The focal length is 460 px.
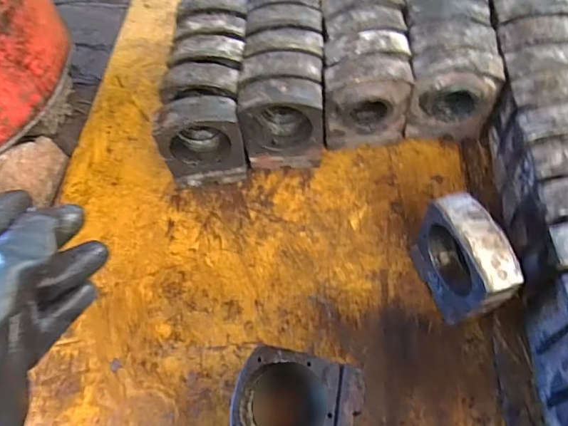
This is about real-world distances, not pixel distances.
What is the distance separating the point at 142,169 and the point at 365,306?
0.570 meters

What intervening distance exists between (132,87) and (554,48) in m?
0.933

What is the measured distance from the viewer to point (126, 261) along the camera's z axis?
2.924ft

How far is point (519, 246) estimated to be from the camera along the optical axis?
80.2cm

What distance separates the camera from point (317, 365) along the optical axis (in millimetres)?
702

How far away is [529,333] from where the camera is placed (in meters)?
0.750

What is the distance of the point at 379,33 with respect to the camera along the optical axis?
2.971 ft

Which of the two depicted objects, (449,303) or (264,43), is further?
(264,43)

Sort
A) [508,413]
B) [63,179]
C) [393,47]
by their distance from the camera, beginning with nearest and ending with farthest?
1. [508,413]
2. [393,47]
3. [63,179]

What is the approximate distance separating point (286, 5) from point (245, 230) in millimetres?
486

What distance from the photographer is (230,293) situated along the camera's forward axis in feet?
2.780

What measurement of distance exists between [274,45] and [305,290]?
0.493 meters

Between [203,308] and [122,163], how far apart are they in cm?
41.1

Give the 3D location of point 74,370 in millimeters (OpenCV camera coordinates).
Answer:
(-367, 277, 786)

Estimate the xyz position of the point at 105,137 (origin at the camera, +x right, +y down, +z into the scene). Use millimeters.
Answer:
(-424, -179, 1071)

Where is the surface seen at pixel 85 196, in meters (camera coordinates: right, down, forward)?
(-0.433, -0.036, 0.979)

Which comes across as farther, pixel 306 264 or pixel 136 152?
pixel 136 152

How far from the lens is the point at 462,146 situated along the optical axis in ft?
3.268

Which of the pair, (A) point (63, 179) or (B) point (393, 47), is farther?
(A) point (63, 179)

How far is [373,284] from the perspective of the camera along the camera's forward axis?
2.748 feet

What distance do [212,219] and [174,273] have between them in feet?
0.446

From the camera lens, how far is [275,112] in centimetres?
95.9

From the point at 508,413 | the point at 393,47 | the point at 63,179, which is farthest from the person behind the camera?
the point at 63,179
